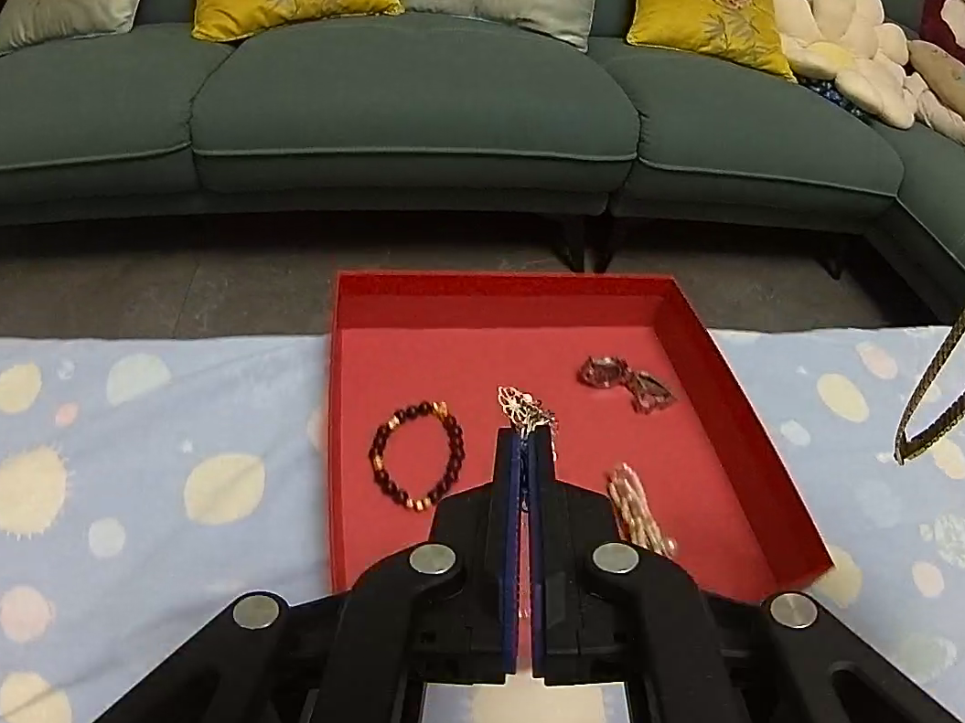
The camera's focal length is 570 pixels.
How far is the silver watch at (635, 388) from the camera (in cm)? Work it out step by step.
Real span: about 6.3 cm
Edge pixels: (585, 362), (668, 405)
Span in the image = sqrt((668 - 585)^2 + (405 - 362)^2) = 93 px
Distance = focal length * real span / span in the image = 570 * 6.3 / 93 = 38.6 cm
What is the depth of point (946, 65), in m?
1.32
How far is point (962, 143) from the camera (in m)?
1.26
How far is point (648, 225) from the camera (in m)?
1.33
